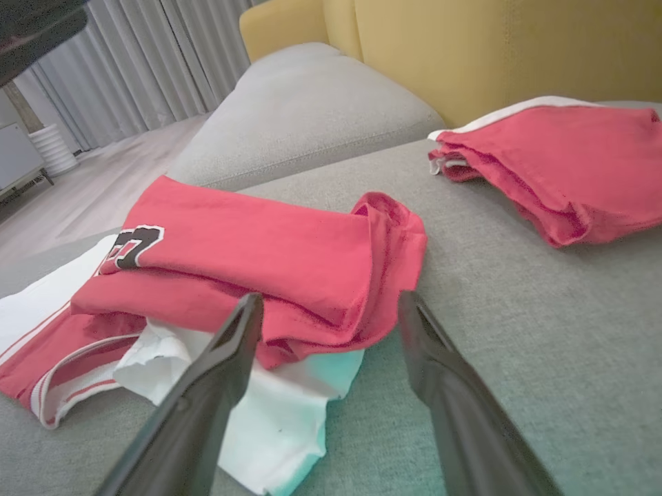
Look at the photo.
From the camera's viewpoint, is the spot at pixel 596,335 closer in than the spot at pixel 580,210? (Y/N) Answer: Y
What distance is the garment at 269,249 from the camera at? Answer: ~185 mm
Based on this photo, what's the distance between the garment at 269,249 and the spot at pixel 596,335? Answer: ~159 mm
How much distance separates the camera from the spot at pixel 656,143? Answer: ~206 mm
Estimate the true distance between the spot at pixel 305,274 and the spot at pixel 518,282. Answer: ~111 mm
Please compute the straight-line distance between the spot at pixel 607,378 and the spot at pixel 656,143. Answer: ~164 mm
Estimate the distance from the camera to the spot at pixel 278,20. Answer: ~2500 mm
